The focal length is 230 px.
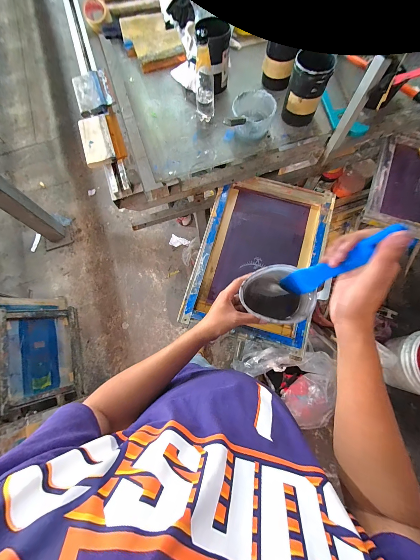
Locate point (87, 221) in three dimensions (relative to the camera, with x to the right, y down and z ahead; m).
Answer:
(-0.841, -0.399, 1.590)

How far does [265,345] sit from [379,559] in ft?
3.201

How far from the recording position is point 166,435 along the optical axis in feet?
0.797

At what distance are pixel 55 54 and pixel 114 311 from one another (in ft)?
6.720

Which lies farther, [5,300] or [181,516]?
[5,300]

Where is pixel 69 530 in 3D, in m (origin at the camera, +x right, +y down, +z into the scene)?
(-0.095, 0.170, 0.157)

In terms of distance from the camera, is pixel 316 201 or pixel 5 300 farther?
pixel 5 300

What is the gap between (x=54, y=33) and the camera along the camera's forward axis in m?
1.812

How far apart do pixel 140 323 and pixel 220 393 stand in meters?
1.136

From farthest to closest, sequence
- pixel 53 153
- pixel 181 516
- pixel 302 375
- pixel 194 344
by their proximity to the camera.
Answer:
pixel 53 153, pixel 302 375, pixel 194 344, pixel 181 516

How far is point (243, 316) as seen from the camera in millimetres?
449

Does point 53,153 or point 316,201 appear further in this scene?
point 53,153

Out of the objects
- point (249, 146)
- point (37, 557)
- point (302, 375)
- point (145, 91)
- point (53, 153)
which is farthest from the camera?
point (53, 153)

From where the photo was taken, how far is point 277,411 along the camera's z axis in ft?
1.152

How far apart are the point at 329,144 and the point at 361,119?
0.442 ft

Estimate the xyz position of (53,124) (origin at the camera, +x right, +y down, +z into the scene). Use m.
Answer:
(-1.152, -1.147, 1.714)

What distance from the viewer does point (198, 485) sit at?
8.01 inches

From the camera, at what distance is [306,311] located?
1.464 feet

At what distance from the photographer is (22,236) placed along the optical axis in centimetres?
152.3

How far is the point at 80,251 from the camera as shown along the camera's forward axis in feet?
4.974

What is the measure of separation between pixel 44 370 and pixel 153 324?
591mm

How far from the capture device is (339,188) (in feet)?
3.710

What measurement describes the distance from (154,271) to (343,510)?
4.521 ft
